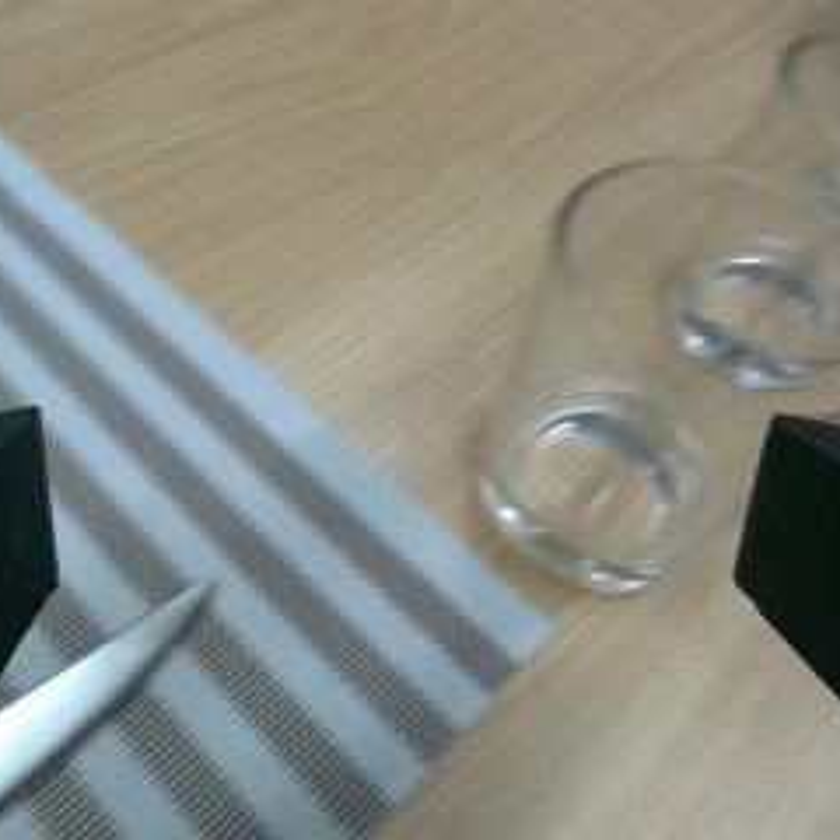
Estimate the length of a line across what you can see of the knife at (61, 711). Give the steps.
Real size ≈ 1.5 cm
Edges: (42, 685), (82, 738)
Size in the image = √((82 - 42)² + (738 - 685)²) = 66 px
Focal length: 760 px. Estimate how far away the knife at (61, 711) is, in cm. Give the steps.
Depth = focal length × real size / size in the image = 760 × 1.5 / 66 = 17.3 cm
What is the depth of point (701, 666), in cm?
19.0
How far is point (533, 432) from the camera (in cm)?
17.2
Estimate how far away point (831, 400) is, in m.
0.15
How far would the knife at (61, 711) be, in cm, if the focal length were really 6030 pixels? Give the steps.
Depth = focal length × real size / size in the image = 6030 × 1.5 / 66 = 137.0 cm
